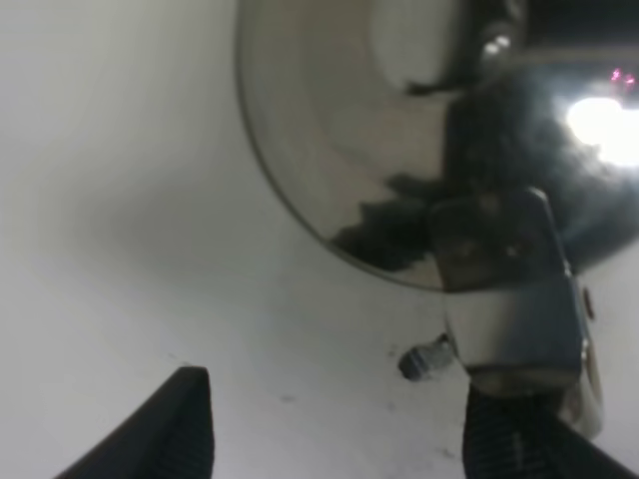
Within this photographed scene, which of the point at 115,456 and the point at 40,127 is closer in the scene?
the point at 115,456

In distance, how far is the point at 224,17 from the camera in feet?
0.656

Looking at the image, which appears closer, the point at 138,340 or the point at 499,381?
the point at 499,381

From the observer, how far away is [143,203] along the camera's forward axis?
22.5 cm

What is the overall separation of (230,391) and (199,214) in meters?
0.066

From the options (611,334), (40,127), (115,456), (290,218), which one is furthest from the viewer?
(40,127)

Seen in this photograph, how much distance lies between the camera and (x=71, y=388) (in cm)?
25.3

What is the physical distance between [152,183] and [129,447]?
147mm

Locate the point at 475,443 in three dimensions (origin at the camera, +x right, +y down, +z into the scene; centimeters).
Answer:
(2.8, 3.8, 11.6)

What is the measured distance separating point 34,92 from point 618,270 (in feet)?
0.706

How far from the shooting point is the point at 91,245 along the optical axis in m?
0.237

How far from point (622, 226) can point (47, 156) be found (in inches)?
8.07

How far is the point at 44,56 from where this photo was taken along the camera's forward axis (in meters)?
0.233

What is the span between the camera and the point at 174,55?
21.0 cm

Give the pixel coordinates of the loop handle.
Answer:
[509,300]

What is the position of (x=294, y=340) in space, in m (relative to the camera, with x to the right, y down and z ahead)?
(-0.011, 0.033, 0.208)

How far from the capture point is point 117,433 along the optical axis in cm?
9.3

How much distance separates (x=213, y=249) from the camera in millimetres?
215
